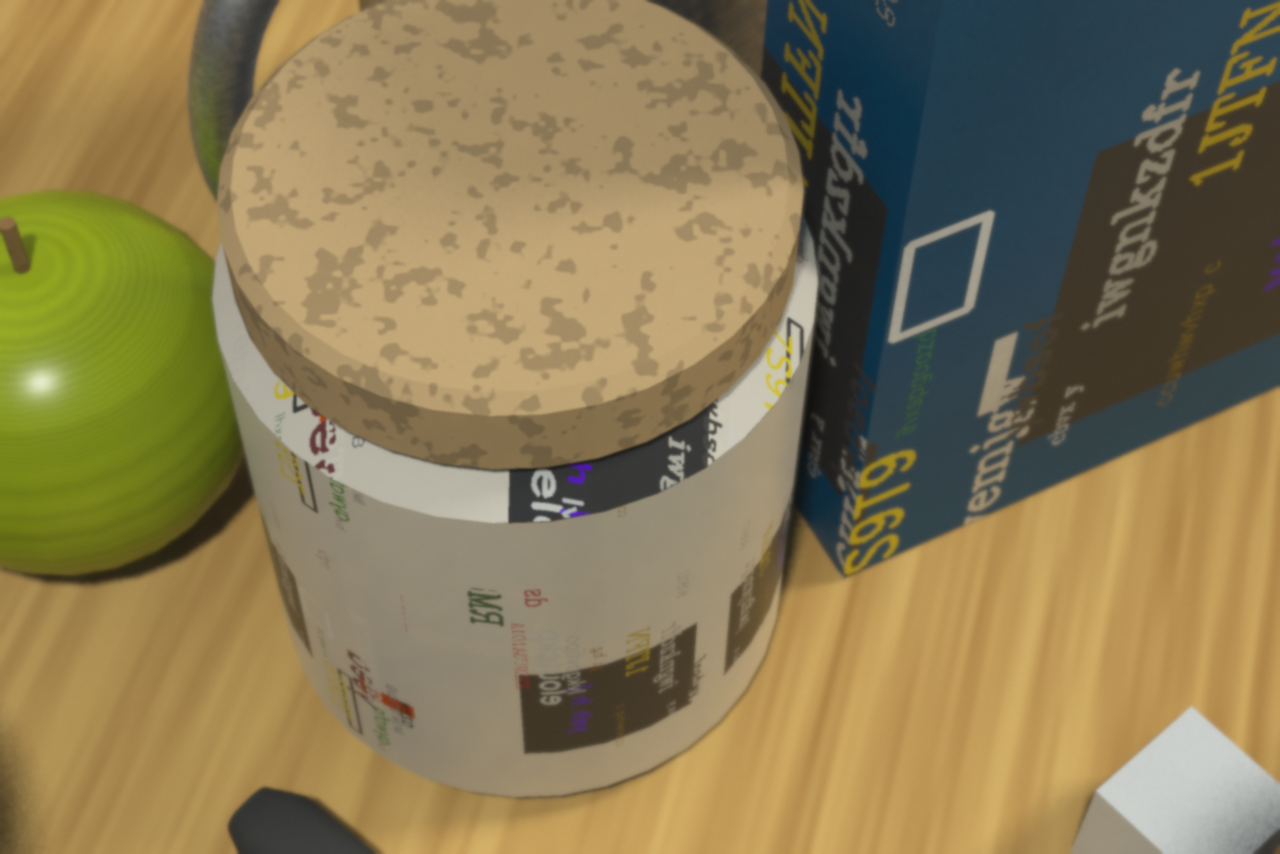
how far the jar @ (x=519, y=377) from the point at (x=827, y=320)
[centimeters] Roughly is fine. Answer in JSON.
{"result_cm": 8}
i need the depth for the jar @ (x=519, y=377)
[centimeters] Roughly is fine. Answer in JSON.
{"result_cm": 25}
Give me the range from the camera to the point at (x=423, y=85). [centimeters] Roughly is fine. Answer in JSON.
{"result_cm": 28}
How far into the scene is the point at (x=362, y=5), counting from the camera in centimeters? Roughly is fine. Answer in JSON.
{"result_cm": 35}
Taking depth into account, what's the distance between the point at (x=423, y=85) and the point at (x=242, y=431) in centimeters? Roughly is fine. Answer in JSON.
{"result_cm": 5}
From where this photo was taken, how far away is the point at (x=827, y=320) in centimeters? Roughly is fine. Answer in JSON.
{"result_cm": 32}
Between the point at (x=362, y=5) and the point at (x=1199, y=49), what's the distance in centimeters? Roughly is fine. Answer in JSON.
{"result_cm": 14}
